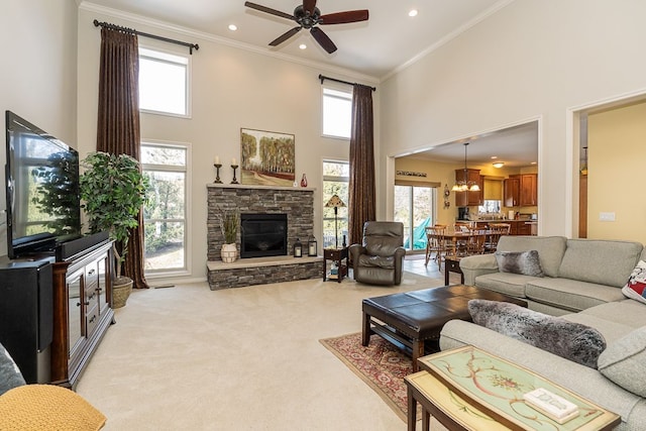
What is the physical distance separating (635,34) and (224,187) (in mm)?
5401

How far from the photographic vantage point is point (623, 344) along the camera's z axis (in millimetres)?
1073

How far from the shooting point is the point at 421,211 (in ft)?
30.2

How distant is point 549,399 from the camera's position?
3.43 feet

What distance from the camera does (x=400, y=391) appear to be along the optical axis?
2.04m

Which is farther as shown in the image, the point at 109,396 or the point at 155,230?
the point at 155,230

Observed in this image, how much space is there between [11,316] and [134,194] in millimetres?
2230

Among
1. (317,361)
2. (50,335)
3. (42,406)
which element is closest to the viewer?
(42,406)

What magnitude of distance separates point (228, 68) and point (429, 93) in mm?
3585

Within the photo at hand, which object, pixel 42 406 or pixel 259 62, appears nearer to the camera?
pixel 42 406

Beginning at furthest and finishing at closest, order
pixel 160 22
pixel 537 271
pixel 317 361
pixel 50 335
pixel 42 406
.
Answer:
pixel 160 22 → pixel 537 271 → pixel 317 361 → pixel 50 335 → pixel 42 406

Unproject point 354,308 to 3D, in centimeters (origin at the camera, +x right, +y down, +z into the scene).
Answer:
(40, 116, 379)

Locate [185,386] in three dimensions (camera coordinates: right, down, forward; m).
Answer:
(-0.97, 1.21, 2.14)

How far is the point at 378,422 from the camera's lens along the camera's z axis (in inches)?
69.4

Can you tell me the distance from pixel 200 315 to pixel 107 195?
5.75 feet

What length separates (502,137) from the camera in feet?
21.7

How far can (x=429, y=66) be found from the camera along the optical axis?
5441mm

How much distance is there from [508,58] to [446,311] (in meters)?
3.81

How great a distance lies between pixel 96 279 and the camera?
275 cm

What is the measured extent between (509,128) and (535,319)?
12.1ft

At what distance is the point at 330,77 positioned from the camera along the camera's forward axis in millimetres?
6184

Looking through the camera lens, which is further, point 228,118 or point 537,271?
point 228,118

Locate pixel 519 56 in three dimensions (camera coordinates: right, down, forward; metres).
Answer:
(2.64, -2.14, 4.07)
